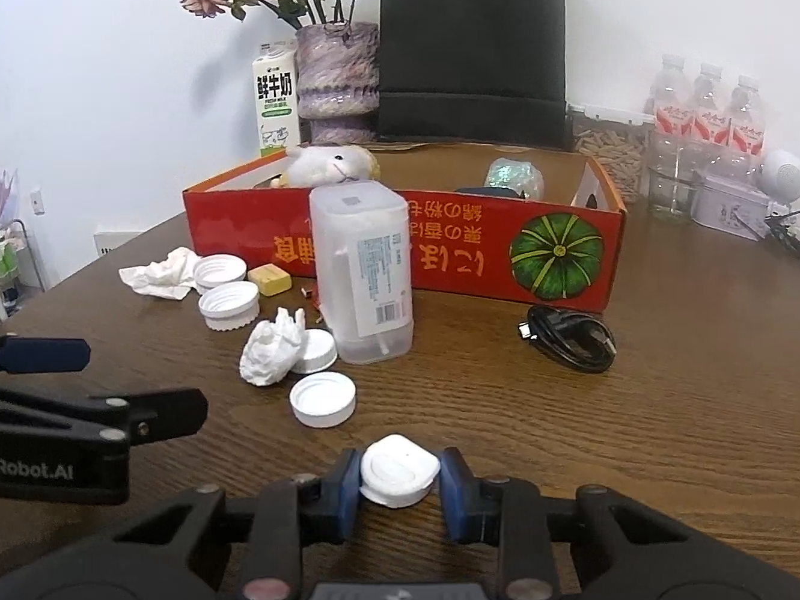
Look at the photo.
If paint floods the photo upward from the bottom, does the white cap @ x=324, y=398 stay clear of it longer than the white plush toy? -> No.
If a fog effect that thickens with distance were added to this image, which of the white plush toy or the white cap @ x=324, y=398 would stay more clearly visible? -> The white cap.
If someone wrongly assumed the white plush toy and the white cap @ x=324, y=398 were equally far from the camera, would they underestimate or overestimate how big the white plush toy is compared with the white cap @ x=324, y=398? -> Underestimate.
